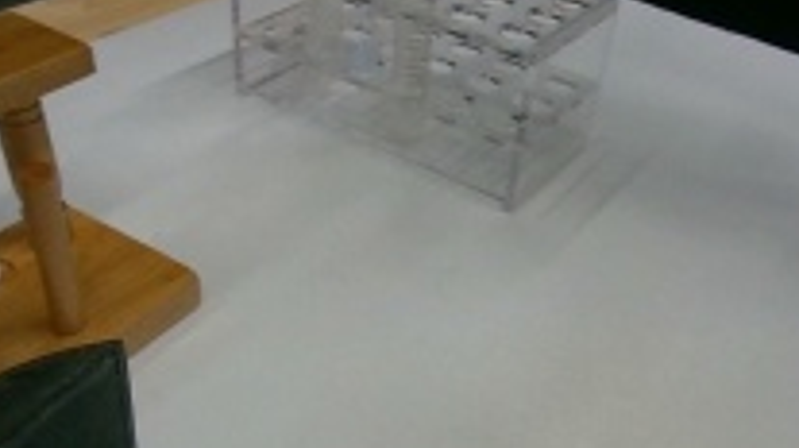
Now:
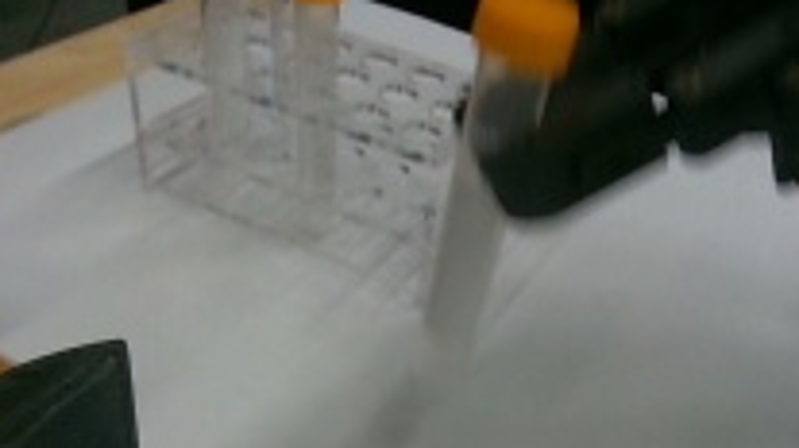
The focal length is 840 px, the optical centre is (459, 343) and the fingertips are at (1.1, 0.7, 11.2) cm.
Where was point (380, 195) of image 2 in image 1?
[471, 101]
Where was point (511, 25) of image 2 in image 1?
out of view
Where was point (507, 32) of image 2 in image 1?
out of view
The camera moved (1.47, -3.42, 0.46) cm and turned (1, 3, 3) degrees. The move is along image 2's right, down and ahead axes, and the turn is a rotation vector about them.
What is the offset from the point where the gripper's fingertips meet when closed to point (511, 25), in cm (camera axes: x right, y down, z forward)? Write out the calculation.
Match in image 1: out of view, so can't triangulate
Depth by eye ≈ 16.8 cm
Right of the camera = (x − centre x) × depth ÷ focal length = (511 − 459) × 16.8 ÷ 840 = 1.0 cm
Down from the camera = (y − centre y) × depth ÷ focal length = (25 − 343) × 16.8 ÷ 840 = -6.4 cm
Offset = (right, down, depth) − fingertips = (1.0, -6.4, 16.8) − (1.1, 0.7, 11.2) = (-0.1, -7.1, 5.6) cm
If I closed now, would that point be between the fingertips? no
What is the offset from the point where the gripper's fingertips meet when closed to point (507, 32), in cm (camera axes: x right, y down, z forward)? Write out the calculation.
Match in image 1: out of view, so can't triangulate
Depth by eye ≈ 16.9 cm
Right of the camera = (x − centre x) × depth ÷ focal length = (507 − 459) × 16.9 ÷ 840 = 1.0 cm
Down from the camera = (y − centre y) × depth ÷ focal length = (32 − 343) × 16.9 ÷ 840 = -6.3 cm
Offset = (right, down, depth) − fingertips = (1.0, -6.3, 16.9) − (1.1, 0.7, 11.2) = (-0.1, -7.0, 5.7) cm
If I closed now, would that point be between the fingertips? no
